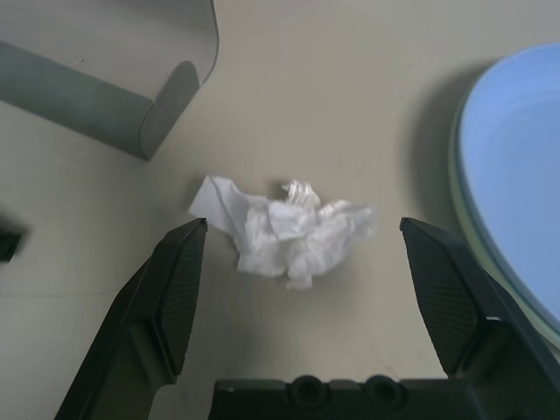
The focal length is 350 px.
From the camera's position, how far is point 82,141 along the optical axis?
189 mm

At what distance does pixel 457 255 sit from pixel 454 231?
97 millimetres

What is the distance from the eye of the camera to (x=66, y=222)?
170 millimetres

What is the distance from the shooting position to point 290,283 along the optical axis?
0.16 meters

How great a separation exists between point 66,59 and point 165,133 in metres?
0.09

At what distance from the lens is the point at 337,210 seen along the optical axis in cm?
18.0

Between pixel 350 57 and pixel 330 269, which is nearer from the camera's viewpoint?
pixel 330 269

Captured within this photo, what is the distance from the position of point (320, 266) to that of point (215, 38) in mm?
155

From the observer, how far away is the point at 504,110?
0.20 metres

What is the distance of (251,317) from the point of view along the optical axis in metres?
0.16

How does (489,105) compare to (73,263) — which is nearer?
(73,263)

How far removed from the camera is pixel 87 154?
18.6 centimetres

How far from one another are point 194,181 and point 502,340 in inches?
5.88

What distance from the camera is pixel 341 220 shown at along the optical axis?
0.18m

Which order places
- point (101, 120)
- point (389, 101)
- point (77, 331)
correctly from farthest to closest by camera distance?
point (389, 101), point (101, 120), point (77, 331)

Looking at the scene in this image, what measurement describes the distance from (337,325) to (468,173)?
91 mm

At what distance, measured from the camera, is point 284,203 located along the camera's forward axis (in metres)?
0.18

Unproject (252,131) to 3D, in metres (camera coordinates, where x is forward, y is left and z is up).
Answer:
(0.197, 0.013, 0.045)

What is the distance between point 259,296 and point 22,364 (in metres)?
0.10

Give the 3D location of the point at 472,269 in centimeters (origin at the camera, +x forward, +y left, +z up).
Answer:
(8.7, -5.0, -1.5)

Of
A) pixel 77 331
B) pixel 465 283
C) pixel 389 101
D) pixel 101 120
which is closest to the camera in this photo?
pixel 465 283

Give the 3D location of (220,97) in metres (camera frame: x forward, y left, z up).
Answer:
(0.205, 0.033, 0.067)

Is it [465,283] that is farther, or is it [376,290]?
[376,290]
